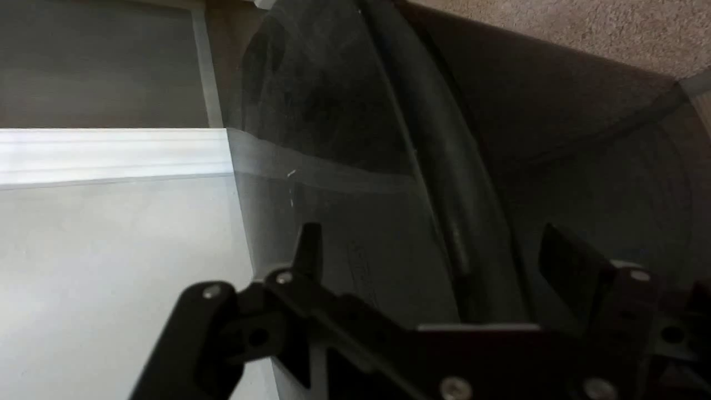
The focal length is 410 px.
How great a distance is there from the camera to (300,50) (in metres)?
0.249

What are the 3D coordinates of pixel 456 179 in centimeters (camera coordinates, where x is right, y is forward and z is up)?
(4.1, 16.8, 0.9)

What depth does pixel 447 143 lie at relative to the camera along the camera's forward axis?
17.0 centimetres

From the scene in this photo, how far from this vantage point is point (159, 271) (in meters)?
0.437

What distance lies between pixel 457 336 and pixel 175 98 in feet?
6.338

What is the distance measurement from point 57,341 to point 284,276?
380 mm

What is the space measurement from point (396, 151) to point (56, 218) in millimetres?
395

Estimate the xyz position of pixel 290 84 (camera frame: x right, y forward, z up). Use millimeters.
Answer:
(-44, 265, 76)

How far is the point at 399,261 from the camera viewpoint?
7.69 inches

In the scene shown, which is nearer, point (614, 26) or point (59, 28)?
point (614, 26)

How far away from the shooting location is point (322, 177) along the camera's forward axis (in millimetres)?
245

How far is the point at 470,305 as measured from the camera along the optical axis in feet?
0.537

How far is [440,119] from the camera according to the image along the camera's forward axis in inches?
6.75

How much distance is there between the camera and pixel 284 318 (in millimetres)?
110

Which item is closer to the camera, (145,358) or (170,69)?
(145,358)

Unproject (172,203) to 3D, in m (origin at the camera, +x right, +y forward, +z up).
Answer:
(-0.216, 0.474, -0.002)

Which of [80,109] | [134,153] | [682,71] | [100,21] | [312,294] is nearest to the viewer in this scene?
[312,294]

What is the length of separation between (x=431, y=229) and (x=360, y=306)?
0.278 ft

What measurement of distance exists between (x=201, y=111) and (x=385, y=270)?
5.918ft

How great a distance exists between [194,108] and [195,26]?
1.644 feet

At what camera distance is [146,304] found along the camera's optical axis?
41.9 cm

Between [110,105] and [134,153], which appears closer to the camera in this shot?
[134,153]

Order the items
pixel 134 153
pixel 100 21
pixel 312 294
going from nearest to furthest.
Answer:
pixel 312 294 < pixel 134 153 < pixel 100 21
